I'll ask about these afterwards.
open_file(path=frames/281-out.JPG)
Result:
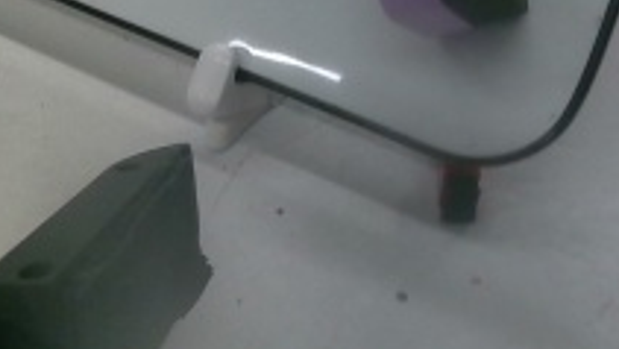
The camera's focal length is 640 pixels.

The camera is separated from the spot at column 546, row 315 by 17 centimetres.
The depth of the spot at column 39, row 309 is 7 centimetres.
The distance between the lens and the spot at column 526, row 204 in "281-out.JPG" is 20 centimetres.
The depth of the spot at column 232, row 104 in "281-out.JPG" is 21 centimetres.
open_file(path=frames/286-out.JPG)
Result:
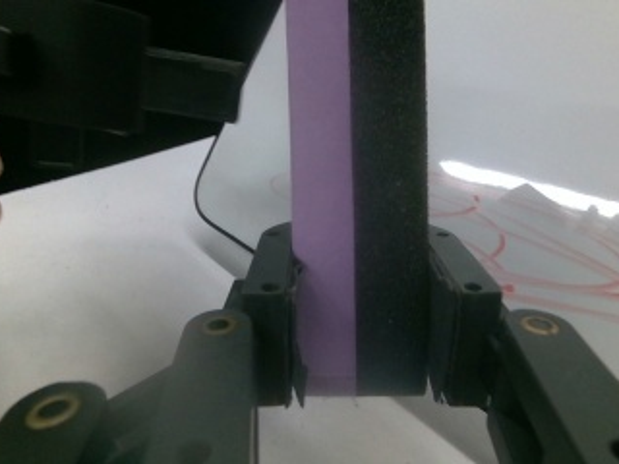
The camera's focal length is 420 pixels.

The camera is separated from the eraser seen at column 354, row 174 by 8 centimetres.
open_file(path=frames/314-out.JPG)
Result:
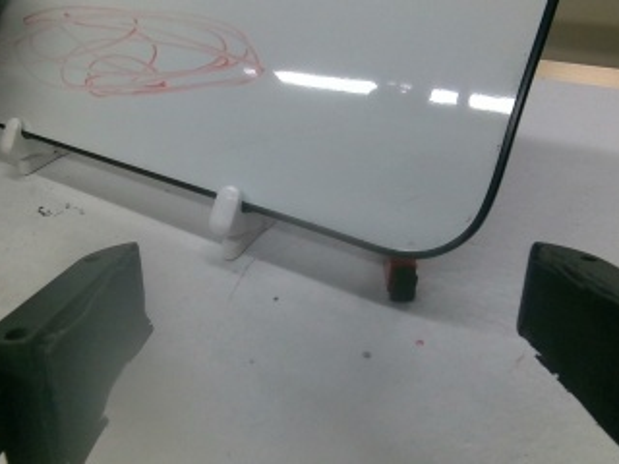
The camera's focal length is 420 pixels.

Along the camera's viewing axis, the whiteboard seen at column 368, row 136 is 17 centimetres out.
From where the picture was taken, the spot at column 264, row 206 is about 19 centimetres away.
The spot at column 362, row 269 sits 20 centimetres from the camera.
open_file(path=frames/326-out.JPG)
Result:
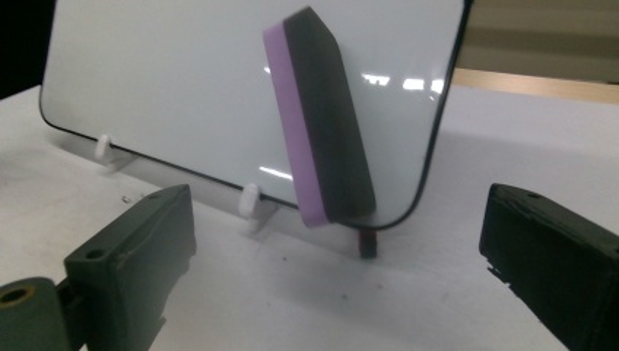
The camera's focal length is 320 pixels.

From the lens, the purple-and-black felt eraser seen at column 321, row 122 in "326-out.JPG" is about 15 centimetres away.
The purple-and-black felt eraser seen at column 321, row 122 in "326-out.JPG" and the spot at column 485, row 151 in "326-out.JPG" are 19 centimetres apart.
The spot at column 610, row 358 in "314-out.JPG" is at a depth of 7 centimetres.
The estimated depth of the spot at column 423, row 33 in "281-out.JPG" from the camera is 18 centimetres.
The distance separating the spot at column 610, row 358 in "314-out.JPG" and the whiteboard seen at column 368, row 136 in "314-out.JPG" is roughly 12 centimetres.
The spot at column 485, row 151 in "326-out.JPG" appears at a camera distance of 28 centimetres.
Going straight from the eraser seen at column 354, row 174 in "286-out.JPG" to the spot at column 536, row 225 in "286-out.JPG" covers 12 centimetres.
